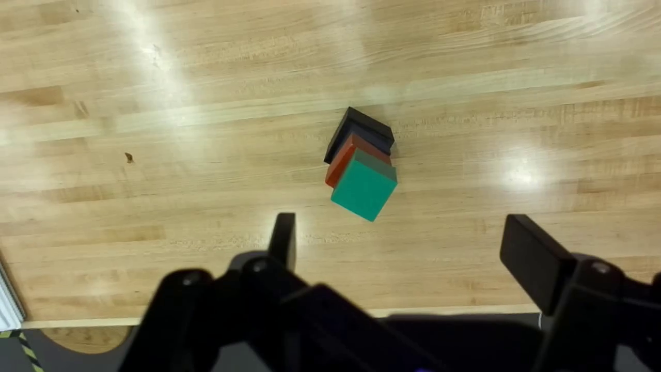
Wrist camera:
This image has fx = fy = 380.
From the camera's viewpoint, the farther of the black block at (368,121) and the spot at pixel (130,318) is the spot at pixel (130,318).
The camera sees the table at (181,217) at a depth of 615mm.
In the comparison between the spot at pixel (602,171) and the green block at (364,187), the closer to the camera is the green block at (364,187).
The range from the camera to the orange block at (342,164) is 396mm.
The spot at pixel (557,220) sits 551mm from the camera.
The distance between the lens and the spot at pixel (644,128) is 496mm.
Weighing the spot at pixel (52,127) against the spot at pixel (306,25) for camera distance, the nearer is the spot at pixel (306,25).
